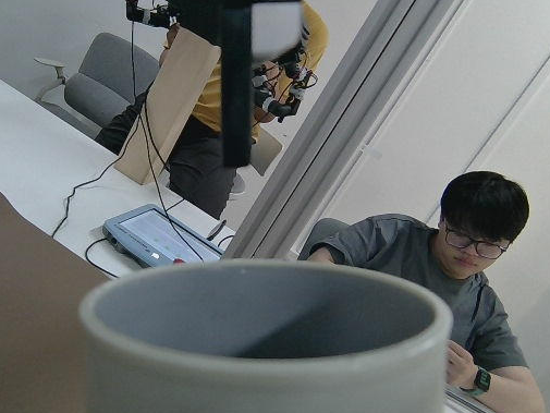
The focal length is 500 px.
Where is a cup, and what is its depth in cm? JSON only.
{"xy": [263, 395], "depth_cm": 8.2}
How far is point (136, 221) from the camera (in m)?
1.032
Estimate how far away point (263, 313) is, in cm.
15.1
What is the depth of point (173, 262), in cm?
94.6
